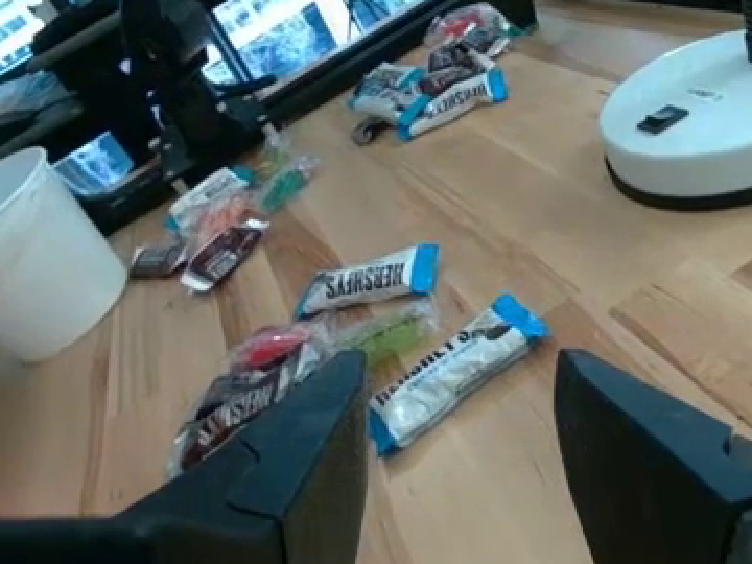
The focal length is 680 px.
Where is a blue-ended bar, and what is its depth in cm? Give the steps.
Pixel: (445, 364)
Edge pixels: (432, 352), (467, 395)
Span in pixels = sqrt((467 - 432)^2 + (395 - 352)^2) = 55 px
Actual span ≈ 2.5 cm
Depth = focal length * actual span / span in pixels = 680 * 2.5 / 55 = 30.9 cm
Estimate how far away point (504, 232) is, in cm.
38.4
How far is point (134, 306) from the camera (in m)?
0.536
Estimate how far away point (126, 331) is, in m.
0.506
